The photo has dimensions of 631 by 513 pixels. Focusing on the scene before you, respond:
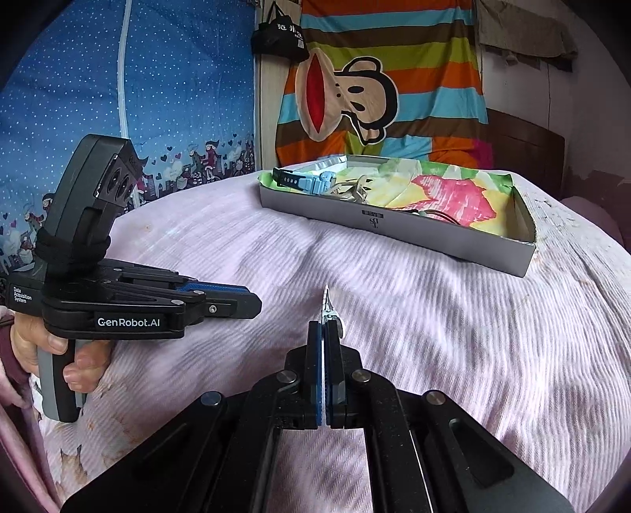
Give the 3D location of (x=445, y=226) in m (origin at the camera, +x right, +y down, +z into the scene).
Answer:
(0.112, -0.035, 0.189)

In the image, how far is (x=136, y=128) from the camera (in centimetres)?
60.4

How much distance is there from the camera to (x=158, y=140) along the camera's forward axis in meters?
0.703

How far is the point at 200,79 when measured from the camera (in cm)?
73.1

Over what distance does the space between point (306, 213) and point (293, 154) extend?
4.126ft

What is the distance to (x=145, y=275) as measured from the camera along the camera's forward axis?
0.145 m

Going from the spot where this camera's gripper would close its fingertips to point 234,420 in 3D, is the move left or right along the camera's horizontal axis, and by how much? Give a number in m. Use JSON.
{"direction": "left", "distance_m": 0.027}

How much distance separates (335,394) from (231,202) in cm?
29.6

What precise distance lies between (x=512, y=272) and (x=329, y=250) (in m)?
0.174

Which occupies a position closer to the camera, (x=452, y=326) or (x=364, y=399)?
(x=364, y=399)

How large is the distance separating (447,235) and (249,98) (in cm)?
130.1

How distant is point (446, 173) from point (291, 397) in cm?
42.7

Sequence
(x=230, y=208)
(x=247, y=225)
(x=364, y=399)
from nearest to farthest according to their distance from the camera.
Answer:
1. (x=364, y=399)
2. (x=247, y=225)
3. (x=230, y=208)

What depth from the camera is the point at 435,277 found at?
179 mm

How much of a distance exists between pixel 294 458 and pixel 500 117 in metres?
1.816

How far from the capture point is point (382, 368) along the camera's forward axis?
12.7 cm

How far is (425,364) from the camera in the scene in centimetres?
12.2

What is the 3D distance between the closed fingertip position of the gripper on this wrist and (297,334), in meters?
0.033

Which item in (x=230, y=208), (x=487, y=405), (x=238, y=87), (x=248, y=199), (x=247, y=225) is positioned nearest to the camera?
(x=487, y=405)

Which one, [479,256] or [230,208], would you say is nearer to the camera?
[479,256]

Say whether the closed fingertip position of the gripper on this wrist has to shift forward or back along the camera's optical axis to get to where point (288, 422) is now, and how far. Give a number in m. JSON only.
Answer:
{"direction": "back", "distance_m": 0.062}

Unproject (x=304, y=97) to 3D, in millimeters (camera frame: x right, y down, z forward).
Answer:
(-80, -1052, 1251)

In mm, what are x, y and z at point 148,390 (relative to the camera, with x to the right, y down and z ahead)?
(-97, 72, 101)

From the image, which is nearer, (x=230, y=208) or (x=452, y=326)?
(x=452, y=326)

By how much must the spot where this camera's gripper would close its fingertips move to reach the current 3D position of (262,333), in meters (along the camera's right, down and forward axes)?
(-0.040, 0.011, 0.035)

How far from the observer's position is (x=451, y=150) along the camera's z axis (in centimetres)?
107.3

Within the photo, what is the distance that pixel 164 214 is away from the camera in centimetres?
26.2
